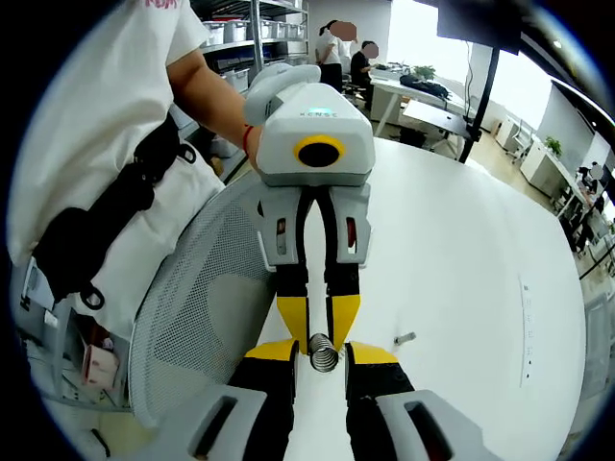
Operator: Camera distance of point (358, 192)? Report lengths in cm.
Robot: About 14.4 centimetres.
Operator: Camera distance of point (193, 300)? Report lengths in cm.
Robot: About 25.5 centimetres.
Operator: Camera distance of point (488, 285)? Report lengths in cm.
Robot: About 32.4 centimetres.
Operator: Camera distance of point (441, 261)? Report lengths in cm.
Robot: About 36.2 centimetres.
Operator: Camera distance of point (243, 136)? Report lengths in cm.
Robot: About 18.9 centimetres.
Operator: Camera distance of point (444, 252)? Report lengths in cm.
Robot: About 37.3 centimetres.
